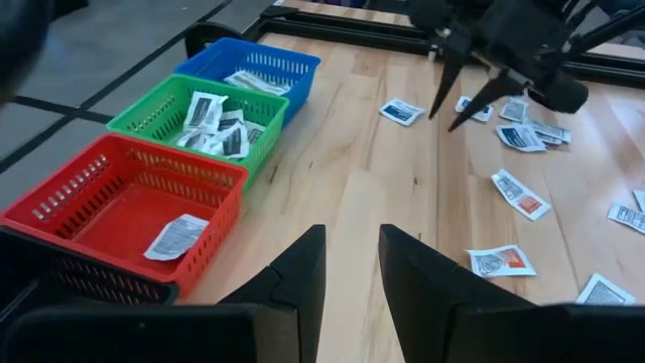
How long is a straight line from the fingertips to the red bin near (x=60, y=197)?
About 285 millimeters.
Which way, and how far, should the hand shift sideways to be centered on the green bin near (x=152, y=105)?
202 millimeters to the left.
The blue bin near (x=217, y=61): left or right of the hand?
Left.
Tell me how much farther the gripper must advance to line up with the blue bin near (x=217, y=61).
About 388 millimeters.
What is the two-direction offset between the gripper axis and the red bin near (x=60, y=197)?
234 millimeters to the left; 48 millimeters down.
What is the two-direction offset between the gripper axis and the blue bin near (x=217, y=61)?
161 millimeters to the left; 63 millimeters up.
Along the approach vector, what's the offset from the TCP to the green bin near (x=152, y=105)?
About 271 millimeters.
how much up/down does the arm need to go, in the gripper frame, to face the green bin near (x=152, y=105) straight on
15 millimeters up.
